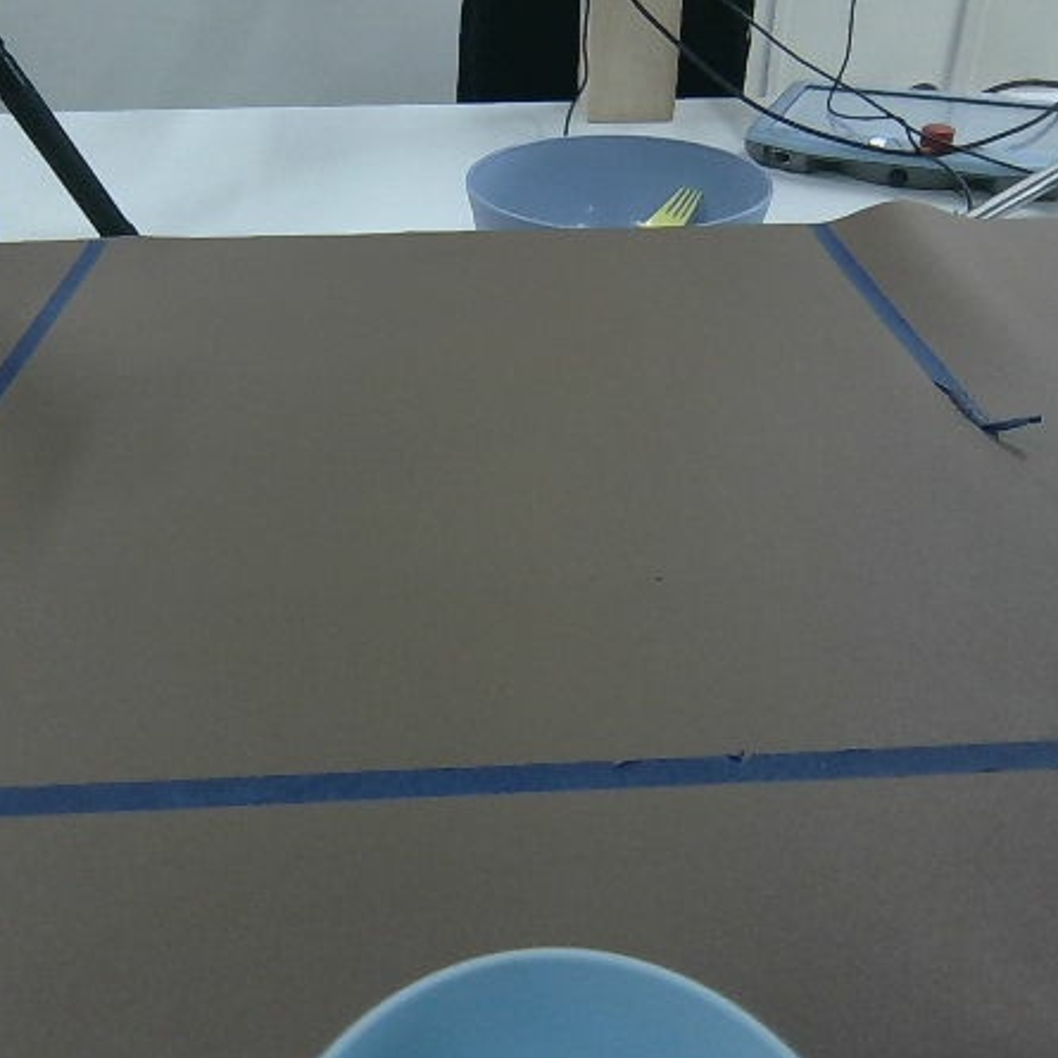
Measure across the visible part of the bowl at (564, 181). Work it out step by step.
Physical span ≈ 19.7 cm
Edge pixels: (467, 184), (768, 178)
Apparent span = √((768 - 467)² + (184 - 178)²) = 301 px
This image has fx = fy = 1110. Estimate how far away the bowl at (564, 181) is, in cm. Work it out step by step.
Depth = focal length × physical span / apparent span = 1110 × 19.7 / 301 = 72.6 cm
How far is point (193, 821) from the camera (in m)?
0.278
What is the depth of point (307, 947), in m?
0.249
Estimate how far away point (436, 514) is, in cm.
38.9
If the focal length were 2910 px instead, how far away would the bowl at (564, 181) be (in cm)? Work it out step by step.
Depth = focal length × physical span / apparent span = 2910 × 19.7 / 301 = 190.5 cm
